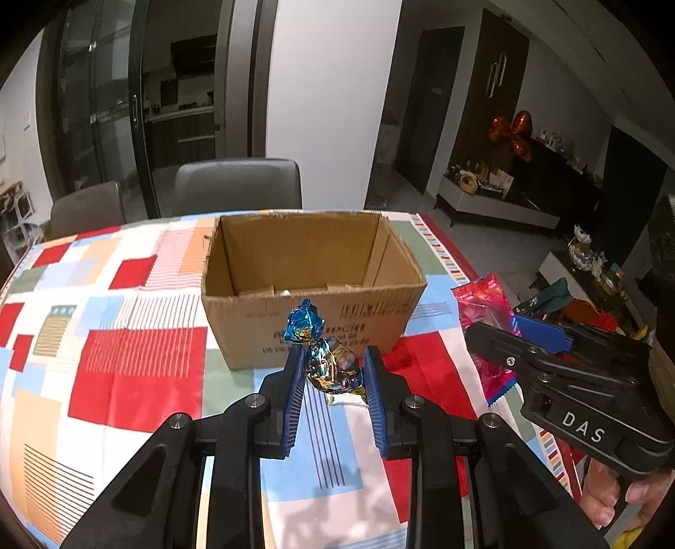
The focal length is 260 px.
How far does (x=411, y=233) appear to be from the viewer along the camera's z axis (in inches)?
24.76

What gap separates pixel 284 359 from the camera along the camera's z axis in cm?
31.6

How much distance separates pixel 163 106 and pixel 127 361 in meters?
3.810

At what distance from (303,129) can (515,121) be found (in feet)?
7.520

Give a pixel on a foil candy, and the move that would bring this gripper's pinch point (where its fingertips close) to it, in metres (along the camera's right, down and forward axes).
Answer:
[333,368], offset (0.000, 0.002, -0.017)

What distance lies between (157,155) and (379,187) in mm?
2826

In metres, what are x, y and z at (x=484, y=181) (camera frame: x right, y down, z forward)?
(1.445, -1.012, 2.046)

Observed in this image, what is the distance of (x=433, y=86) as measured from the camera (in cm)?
211.5

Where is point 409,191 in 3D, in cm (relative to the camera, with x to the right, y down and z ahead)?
(86.0, -108.6, 272.7)

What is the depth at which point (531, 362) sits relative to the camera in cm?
9.0

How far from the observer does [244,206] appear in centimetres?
65.1

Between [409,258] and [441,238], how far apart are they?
1.304 feet

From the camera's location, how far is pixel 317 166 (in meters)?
1.300

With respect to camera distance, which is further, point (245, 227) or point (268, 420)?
point (245, 227)

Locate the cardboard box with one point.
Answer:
[312,292]

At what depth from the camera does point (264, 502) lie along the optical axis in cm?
20.5

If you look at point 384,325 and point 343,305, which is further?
point 384,325

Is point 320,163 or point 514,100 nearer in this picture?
point 320,163

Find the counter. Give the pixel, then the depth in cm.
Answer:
[139,372], 28.5 cm

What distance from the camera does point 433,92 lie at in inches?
84.44
